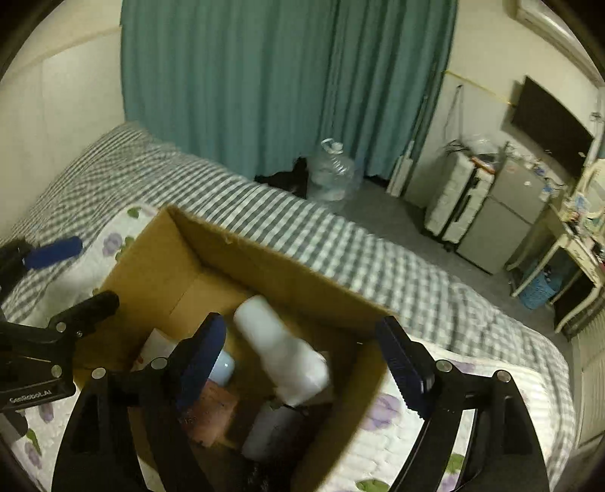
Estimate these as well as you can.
> Quick sanity check: the open cardboard box at <265, 261> more than 5 inches out from the camera?
A: No
B: Yes
B
> distance camera the reddish-brown packet at <212, 413>
A: 2.0 inches
B: 4.2 inches
C: 2.9 inches
D: 6.2 inches
D
> Where along the depth axis is the white bottle at <284, 360>, counting from the camera?
A: 20.1 inches
B: 6.7 inches
C: 34.7 inches
D: 11.6 inches
B
